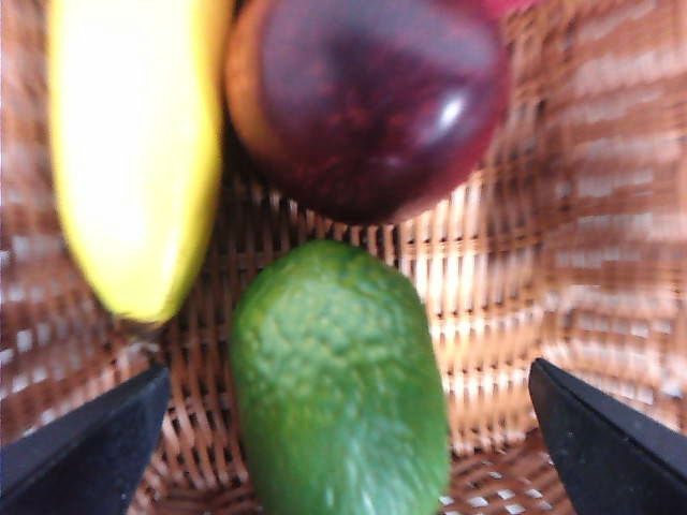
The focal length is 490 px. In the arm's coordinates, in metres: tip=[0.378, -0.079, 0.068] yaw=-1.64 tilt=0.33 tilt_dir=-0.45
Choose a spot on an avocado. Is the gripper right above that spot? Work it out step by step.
Avocado: at (337, 377)
Spot straight below the gripper: (355, 374)
Gap right in the image ≈ -0.005 m
Gap up in the image ≈ 0.006 m
Image right, in the arm's axes = (cos(yaw), sin(yaw)) = (cos(-1.64), sin(-1.64)) = (-0.069, -0.998)
Image up, in the arm's axes = (-sin(yaw), cos(yaw)) = (0.998, -0.069)
Move = gap right × image right + gap up × image up = -0.005 × (-0.069, -0.998) + 0.006 × (0.998, -0.069) = (0.006, 0.005) m
Goal = tip + move = (0.378, -0.079) + (0.006, 0.005) = (0.384, -0.074) m
Length of the move = √(0.006² + 0.005²) = 0.008 m
Lined up (within 0.02 m)? 0.008 < 0.02, so yes
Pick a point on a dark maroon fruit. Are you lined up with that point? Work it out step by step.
Dark maroon fruit: at (366, 97)
Spot straight below the gripper: (355, 374)
Gap right in the image ≈ 0.000 m
Gap up in the image ≈ 0.063 m
Image right, in the arm's axes = (cos(yaw), sin(yaw)) = (cos(-1.64), sin(-1.64)) = (-0.069, -0.998)
Image up, in the arm's axes = (-sin(yaw), cos(yaw)) = (0.998, -0.069)
Move = gap right × image right + gap up × image up = 0.000 × (-0.069, -0.998) + 0.063 × (0.998, -0.069) = (0.063, -0.004) m
Goal = tip + move = (0.378, -0.079) + (0.063, -0.004) = (0.441, -0.083) m
Length of the move = √(0.063² + (-0.004)²) = 0.063 m
Lined up (within 0.02 m)? 0.063 ≥ 0.02, so no
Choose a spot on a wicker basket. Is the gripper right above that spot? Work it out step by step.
Wicker basket: at (601, 214)
Spot straight below the gripper: (355, 374)
Gap right in the image ≈ 0.074 m
Gap up in the image ≈ 0.041 m
Image right, in the arm's axes = (cos(yaw), sin(yaw)) = (cos(-1.64), sin(-1.64)) = (-0.069, -0.998)
Image up, in the arm's axes = (-sin(yaw), cos(yaw)) = (0.998, -0.069)
Move = gap right × image right + gap up × image up = 0.074 × (-0.069, -0.998) + 0.041 × (0.998, -0.069) = (0.036, -0.077) m
Goal = tip + move = (0.378, -0.079) + (0.036, -0.077) = (0.414, -0.156) m
Length of the move = √(0.036² + (-0.077)²) = 0.085 m
Lined up (within 0.02 m)? 0.085 ≥ 0.02, so no
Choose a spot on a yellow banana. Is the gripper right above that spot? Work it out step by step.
Yellow banana: at (129, 150)
Spot straight below the gripper: (355, 374)
Gap right in the image ≈ -0.051 m
Gap up in the image ≈ 0.056 m
Image right, in the arm's axes = (cos(yaw), sin(yaw)) = (cos(-1.64), sin(-1.64)) = (-0.069, -0.998)
Image up, in the arm's axes = (-sin(yaw), cos(yaw)) = (0.998, -0.069)
Move = gap right × image right + gap up × image up = -0.051 × (-0.069, -0.998) + 0.056 × (0.998, -0.069) = (0.059, 0.047) m
Goal = tip + move = (0.378, -0.079) + (0.059, 0.047) = (0.437, -0.032) m
Length of the move = √(0.059² + 0.047²) = 0.075 m
Lined up (within 0.02 m)? 0.075 ≥ 0.02, so no
